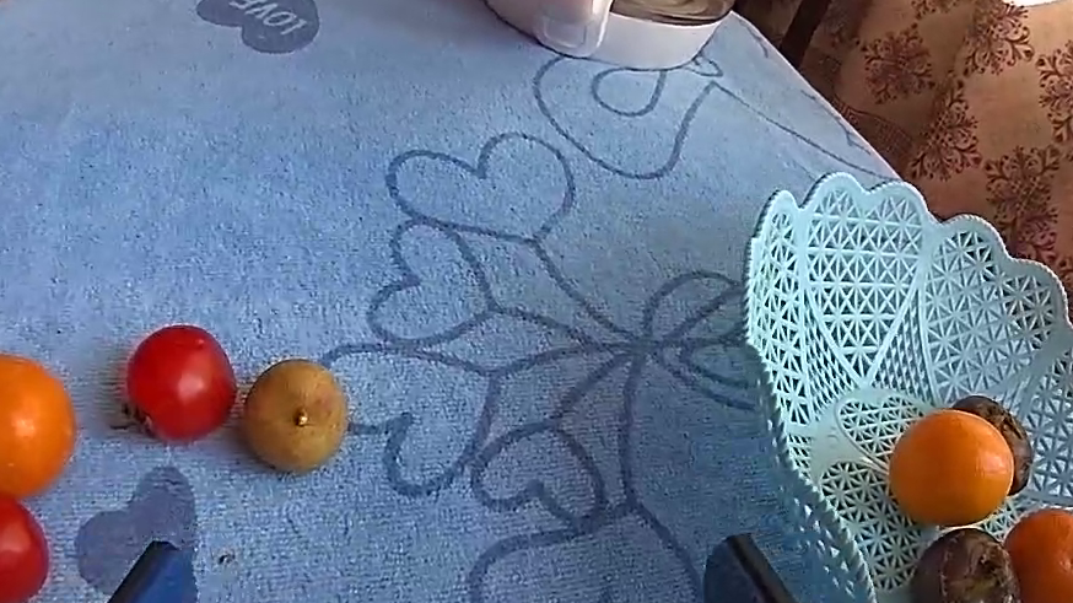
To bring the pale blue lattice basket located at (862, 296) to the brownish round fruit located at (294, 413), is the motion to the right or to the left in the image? left
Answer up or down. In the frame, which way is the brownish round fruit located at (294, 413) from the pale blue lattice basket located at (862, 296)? down
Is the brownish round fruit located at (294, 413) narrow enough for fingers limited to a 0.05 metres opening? yes
